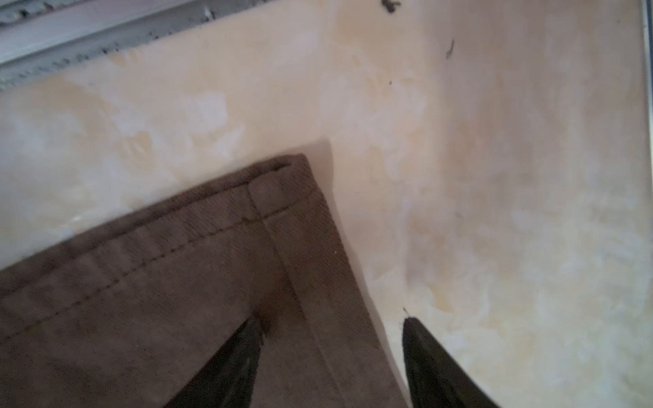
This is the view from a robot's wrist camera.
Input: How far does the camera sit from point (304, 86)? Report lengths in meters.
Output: about 0.090 meters
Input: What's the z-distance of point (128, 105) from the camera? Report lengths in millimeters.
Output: about 81 millimeters
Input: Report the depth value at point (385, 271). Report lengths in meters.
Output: about 0.108 meters
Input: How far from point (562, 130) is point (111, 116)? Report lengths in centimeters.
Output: about 19.5 centimeters
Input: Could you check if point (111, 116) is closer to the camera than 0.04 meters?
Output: nope
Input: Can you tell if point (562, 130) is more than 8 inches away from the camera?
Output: nope
